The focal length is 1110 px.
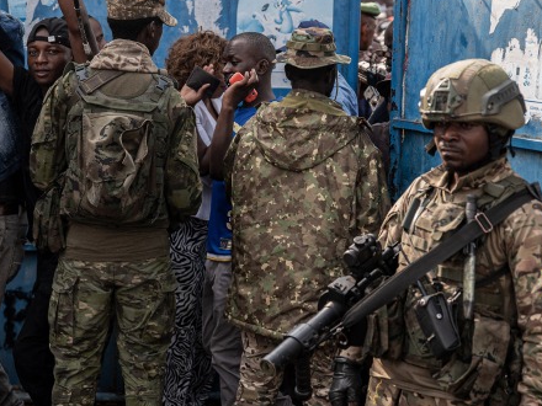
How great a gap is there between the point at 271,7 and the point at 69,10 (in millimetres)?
1360

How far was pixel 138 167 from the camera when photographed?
4.49m

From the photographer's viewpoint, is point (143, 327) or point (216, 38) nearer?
point (143, 327)

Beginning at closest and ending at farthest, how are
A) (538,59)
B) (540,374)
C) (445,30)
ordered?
(540,374) → (538,59) → (445,30)

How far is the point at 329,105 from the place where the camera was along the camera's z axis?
4680 millimetres

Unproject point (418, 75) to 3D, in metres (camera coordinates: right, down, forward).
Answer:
(0.70, -0.61, 5.30)

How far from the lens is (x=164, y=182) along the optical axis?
4696 mm

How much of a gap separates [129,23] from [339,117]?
3.21 ft

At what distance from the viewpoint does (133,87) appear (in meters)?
4.58

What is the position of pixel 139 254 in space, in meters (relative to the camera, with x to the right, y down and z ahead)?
(-0.56, 0.22, 4.72)

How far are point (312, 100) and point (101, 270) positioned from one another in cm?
114

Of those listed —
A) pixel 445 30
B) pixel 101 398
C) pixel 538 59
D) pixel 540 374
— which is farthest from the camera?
pixel 101 398

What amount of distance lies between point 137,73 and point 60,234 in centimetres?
77

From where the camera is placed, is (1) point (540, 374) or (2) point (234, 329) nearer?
(1) point (540, 374)

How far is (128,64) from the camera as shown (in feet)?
15.1

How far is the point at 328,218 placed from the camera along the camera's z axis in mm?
4609

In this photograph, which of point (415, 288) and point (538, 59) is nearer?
point (415, 288)

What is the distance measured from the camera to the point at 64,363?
4723 millimetres

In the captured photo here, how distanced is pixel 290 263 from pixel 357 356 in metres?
1.08

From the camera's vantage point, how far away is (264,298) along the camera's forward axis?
468cm

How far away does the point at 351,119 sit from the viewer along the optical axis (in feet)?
15.4

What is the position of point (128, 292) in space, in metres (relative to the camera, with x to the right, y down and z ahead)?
(-0.61, 0.38, 4.72)

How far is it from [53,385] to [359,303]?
199 cm
